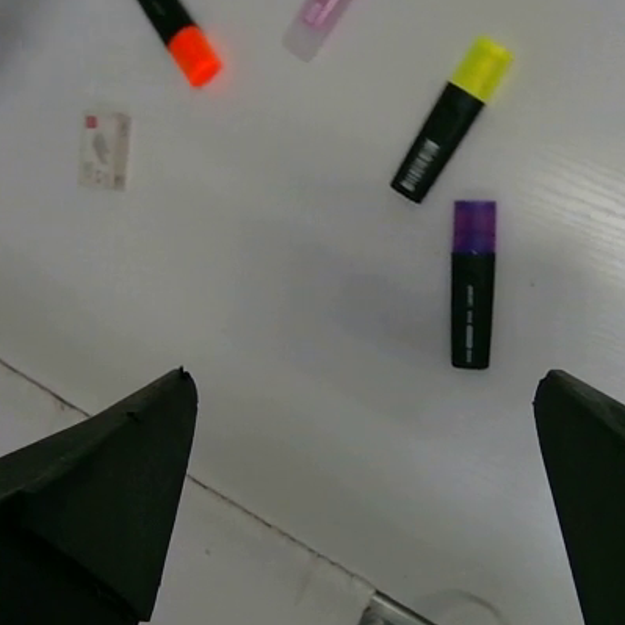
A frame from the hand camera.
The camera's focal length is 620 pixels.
Operator: As the camera sees it, are both 'the gripper isn't left of the yellow-capped highlighter at x=475, y=82' and 'the yellow-capped highlighter at x=475, y=82 isn't right of the gripper' true?
Robot: no
Operator: Swinging the camera to the right, is the purple highlighter at x=475, y=238 lost from view later or earlier than the middle of the current shot?
Robot: later
Operator: With respect to the purple highlighter at x=475, y=238, does a leftward slide of the gripper in the camera image move it toward it or away from it?
Robot: away from it
